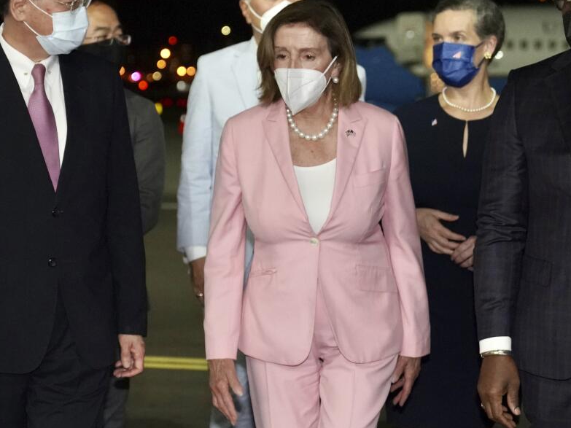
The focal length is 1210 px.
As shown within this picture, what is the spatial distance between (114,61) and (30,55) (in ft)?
4.77

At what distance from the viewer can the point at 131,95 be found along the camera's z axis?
4999 mm

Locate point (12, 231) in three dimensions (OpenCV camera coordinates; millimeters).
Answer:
(-785, 50, 3477)

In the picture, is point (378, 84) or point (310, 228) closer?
point (310, 228)

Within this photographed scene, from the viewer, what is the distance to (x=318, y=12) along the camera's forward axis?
3790 millimetres

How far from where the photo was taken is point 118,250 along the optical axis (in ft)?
12.2

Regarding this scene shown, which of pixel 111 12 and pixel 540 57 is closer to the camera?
pixel 111 12

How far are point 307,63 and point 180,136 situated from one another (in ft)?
93.9

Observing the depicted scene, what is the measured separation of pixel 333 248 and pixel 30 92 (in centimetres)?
103

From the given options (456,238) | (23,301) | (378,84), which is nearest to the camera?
(23,301)

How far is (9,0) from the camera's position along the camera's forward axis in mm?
3497

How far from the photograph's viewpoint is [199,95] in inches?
195

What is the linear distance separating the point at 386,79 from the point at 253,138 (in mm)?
24166

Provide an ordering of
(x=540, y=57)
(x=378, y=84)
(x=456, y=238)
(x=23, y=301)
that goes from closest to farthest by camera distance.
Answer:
(x=23, y=301) < (x=456, y=238) < (x=378, y=84) < (x=540, y=57)

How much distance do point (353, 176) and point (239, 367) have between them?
147 cm

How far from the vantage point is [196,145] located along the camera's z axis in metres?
4.95

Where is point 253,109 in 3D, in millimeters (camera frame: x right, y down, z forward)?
(-105, -341, 3947)

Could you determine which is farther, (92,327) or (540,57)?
(540,57)

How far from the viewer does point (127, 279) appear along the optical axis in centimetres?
371

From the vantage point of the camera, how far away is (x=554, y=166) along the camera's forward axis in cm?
347

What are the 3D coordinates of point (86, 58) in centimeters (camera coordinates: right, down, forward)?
(-62, -49, 378)

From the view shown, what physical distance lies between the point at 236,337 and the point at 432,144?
1.26m

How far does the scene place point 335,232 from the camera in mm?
3739
